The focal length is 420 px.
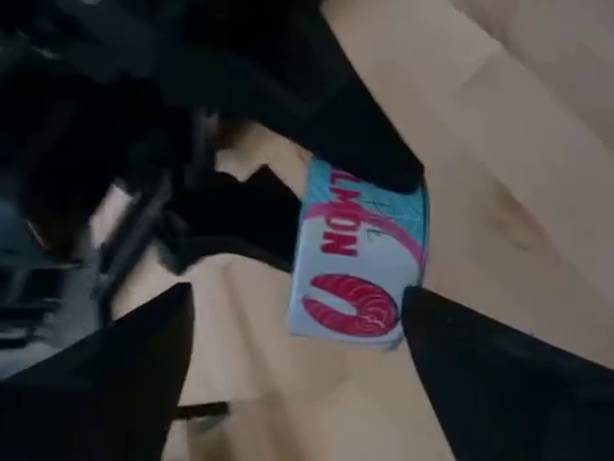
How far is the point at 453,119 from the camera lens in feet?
0.813

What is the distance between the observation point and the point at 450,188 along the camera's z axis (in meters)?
0.240

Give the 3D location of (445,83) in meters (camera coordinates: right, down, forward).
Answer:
(0.082, -0.088, 0.255)

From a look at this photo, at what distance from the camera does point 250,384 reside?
328 millimetres

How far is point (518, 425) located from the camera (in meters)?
0.069

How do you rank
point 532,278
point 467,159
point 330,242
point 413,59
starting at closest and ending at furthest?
point 330,242 → point 532,278 → point 467,159 → point 413,59

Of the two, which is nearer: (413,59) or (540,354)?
(540,354)

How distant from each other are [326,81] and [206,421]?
1.091 ft

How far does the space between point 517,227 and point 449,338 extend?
0.484 ft

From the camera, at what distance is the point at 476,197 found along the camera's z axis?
9.04 inches

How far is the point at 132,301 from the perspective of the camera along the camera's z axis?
511mm

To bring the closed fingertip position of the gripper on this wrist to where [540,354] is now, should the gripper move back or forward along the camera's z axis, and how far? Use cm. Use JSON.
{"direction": "back", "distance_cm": 3.8}

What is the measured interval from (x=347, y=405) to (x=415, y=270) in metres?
0.179

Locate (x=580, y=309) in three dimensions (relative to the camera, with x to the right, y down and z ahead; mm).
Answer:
(118, 34, 189)

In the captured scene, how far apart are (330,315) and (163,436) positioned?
5.5 centimetres

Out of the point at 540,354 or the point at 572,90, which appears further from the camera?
the point at 572,90

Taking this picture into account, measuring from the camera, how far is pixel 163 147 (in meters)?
0.168

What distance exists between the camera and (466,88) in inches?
9.67

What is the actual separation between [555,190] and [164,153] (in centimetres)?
18.0

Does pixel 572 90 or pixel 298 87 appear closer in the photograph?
pixel 298 87

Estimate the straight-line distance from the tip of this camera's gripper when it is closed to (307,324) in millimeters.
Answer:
12

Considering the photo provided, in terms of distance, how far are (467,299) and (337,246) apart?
0.138 metres

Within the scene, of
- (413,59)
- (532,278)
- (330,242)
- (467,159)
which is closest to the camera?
(330,242)

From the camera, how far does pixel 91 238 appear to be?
639mm

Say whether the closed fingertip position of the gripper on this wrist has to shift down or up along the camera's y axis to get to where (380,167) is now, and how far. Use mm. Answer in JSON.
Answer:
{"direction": "up", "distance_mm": 38}

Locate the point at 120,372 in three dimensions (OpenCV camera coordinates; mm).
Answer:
(-28, 22, 60)

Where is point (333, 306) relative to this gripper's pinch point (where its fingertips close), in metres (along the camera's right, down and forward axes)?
(0.006, 0.001, 0.007)
